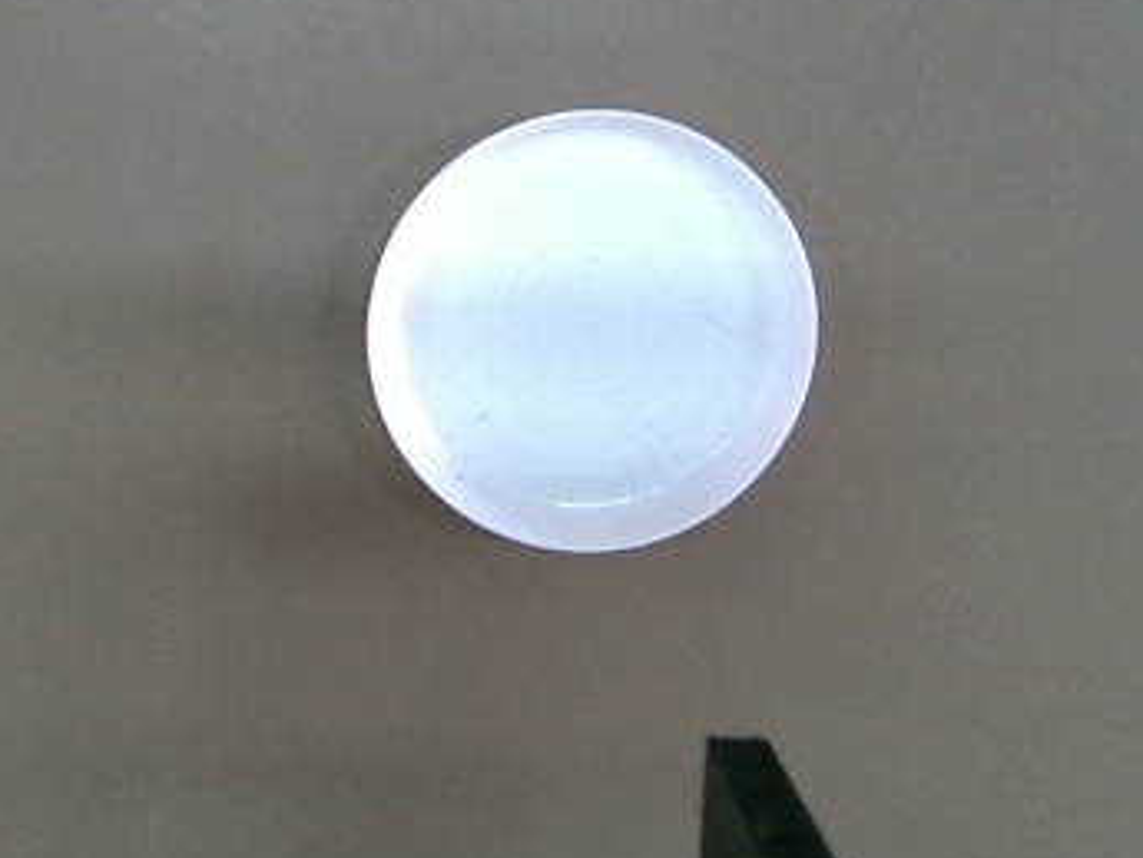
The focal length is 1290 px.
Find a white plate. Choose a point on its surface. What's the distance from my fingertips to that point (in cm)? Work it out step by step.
Where the fingertips would meet: at (337, 767), depth ≈ 16.4 cm
White plate: at (594, 309), depth ≈ 54.3 cm
Forward = object depth − fingertip depth = 54.3 − 16.4 = 37.9 cm
Right of the fingertips ≈ 8.4 cm
Down from the fingertips ≈ -5.6 cm
Total distance = √(forward² + right² + down²) = √(37.9² + 8.4² + (-5.6)²) = 39.2 cm
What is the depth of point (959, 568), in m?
0.567
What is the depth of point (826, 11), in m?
0.526
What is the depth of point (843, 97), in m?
0.532
